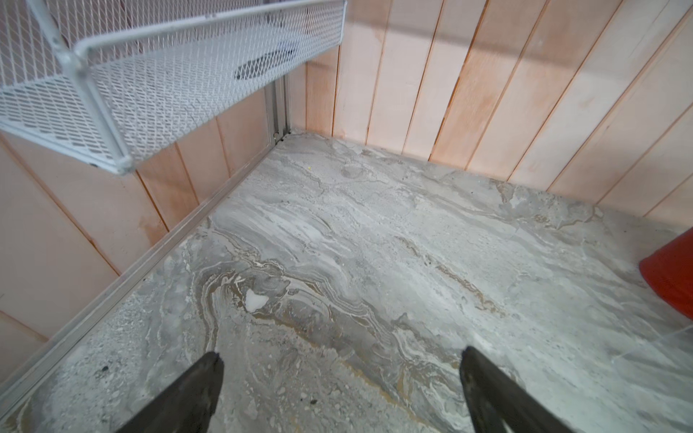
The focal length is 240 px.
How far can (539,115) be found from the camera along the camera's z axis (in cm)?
35.8

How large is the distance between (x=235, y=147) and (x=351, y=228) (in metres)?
0.223

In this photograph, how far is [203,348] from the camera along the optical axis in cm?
18.6

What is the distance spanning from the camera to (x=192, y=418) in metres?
0.077

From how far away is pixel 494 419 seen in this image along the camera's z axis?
7.6cm

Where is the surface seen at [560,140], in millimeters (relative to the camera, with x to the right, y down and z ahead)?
(337, -118, 369)

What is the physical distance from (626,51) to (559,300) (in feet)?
0.997

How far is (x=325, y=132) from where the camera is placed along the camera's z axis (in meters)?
0.468

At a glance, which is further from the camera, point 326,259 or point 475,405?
point 326,259

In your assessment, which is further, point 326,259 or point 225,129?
point 225,129

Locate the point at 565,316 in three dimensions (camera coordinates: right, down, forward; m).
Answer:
(0.219, 0.084, 0.234)

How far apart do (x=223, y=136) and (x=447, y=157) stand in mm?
367

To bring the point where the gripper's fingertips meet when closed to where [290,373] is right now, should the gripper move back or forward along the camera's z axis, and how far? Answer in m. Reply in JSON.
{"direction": "forward", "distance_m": 0.086}

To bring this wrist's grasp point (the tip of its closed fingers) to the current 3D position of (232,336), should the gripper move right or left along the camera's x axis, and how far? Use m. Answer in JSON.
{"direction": "left", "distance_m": 0.085}

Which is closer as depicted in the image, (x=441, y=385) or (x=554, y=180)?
(x=441, y=385)

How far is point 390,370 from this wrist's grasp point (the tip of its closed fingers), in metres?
0.116

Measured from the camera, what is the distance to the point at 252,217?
28.2 cm

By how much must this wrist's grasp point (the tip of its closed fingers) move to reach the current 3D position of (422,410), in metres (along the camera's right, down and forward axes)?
(0.060, 0.074, 0.079)

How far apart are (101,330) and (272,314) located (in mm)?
129

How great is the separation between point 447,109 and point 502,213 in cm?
17.4

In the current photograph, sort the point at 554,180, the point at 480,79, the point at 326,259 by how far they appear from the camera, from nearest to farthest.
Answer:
the point at 326,259
the point at 480,79
the point at 554,180

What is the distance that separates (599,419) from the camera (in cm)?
17.9

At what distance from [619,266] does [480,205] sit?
16.0cm

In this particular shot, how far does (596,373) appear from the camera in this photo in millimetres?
202

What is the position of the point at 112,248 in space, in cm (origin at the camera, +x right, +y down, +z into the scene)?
(-22.8, 2.3, 24.3)

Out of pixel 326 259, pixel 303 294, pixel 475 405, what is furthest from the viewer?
pixel 326 259

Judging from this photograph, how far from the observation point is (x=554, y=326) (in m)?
0.226
